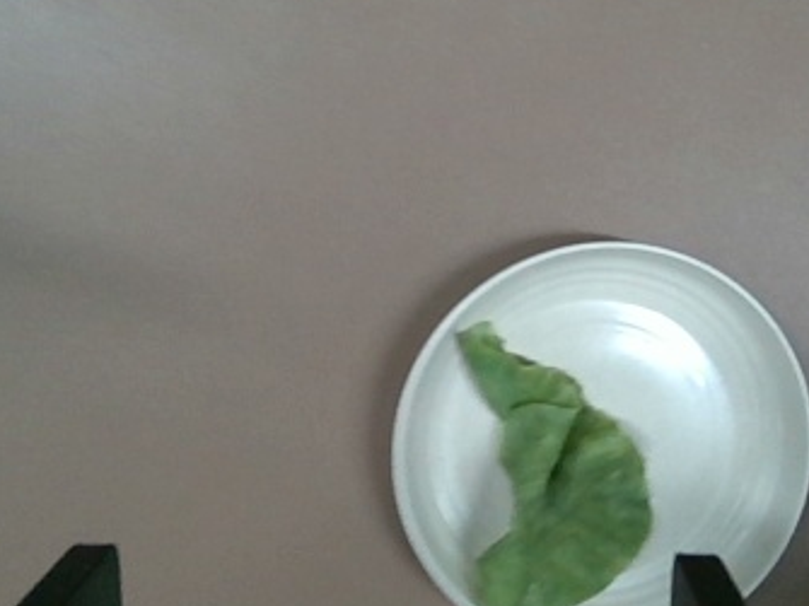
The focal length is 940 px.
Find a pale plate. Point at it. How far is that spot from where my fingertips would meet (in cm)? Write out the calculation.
Where the fingertips would meet: at (397, 598), depth ≈ 16.4 cm
Pale plate: at (667, 344), depth ≈ 45.2 cm
Forward = object depth − fingertip depth = 45.2 − 16.4 = 28.8 cm
Right of the fingertips ≈ 11.2 cm
Down from the fingertips ≈ -1.4 cm
Total distance = √(forward² + right² + down²) = √(28.8² + 11.2² + (-1.4)²) = 30.9 cm
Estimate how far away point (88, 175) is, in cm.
43.2
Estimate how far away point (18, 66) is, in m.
0.43
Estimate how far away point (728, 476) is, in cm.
45.7
